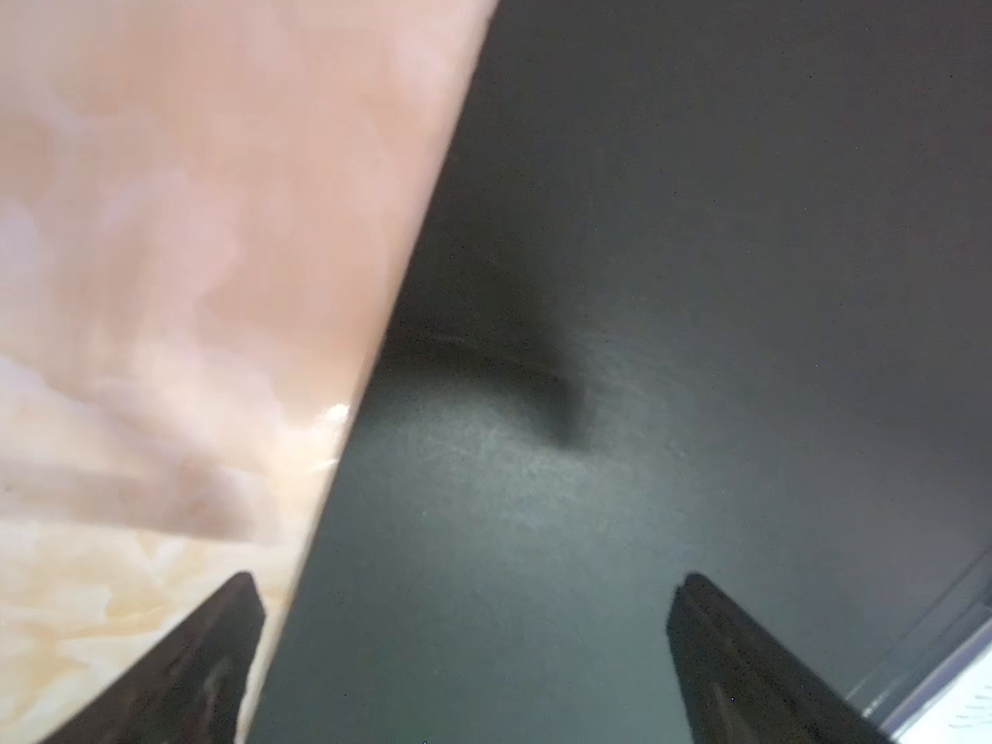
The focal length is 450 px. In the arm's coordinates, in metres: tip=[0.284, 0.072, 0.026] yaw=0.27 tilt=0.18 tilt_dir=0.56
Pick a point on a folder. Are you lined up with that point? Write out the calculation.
Folder: pixel (671, 221)
Spot straight below the gripper: (447, 524)
Offset right in the picture ~ 0.048 m
Offset up in the picture ~ 0.069 m
Picture right, in the arm's axes = (cos(yaw), sin(yaw)) = (cos(0.27), sin(0.27)) = (0.964, 0.267)
Picture up, in the arm's axes = (-sin(yaw), cos(yaw)) = (-0.267, 0.964)
Move = offset right * picture right + offset up * picture up = 0.048 * (0.964, 0.267) + 0.069 * (-0.267, 0.964) = (0.028, 0.079) m
New position = tip + move = (0.284, 0.072) + (0.028, 0.079) = (0.312, 0.151) m
Distance to move = sqrt(0.028**2 + 0.079**2) = 0.084 m
Lined up (within 0.02 m)? 0.084 >= 0.02, so no
